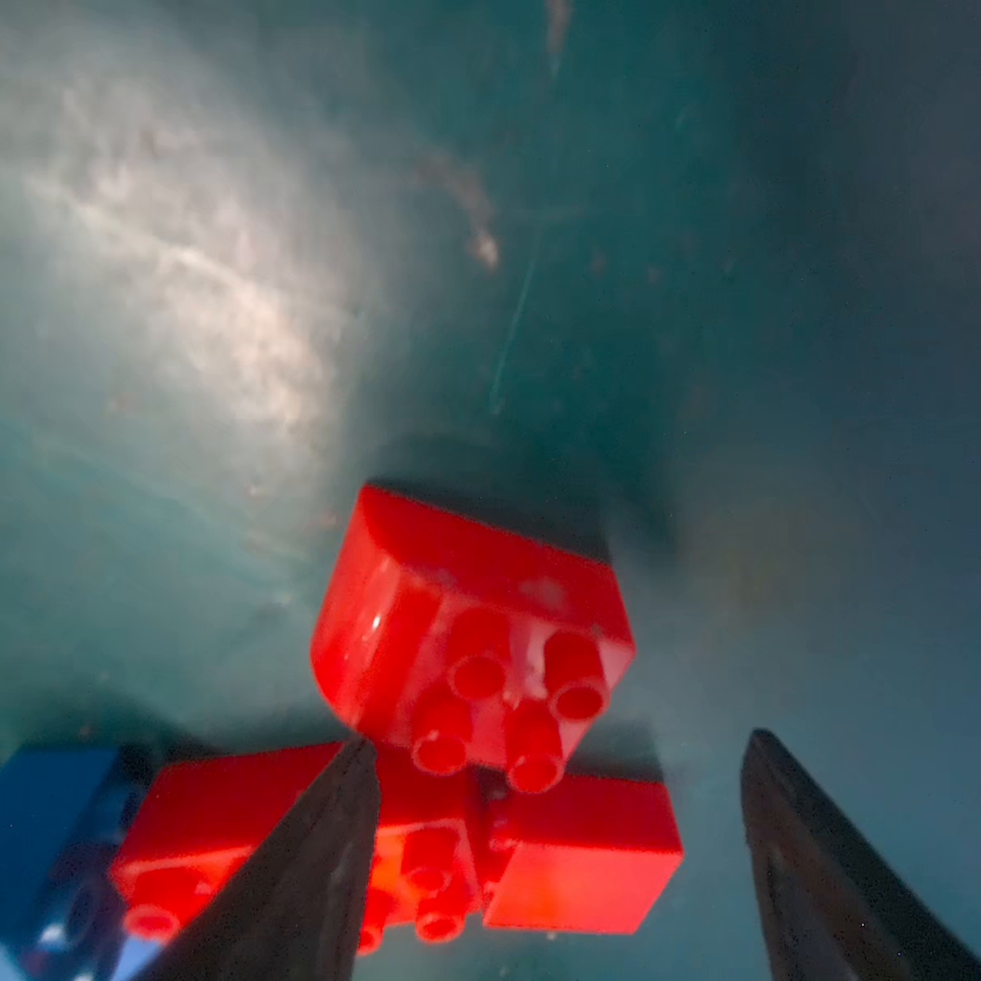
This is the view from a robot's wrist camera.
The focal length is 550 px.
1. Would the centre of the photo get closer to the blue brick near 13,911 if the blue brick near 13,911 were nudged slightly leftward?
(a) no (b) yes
(a)
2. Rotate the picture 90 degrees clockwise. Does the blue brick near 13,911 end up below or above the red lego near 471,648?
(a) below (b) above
(b)
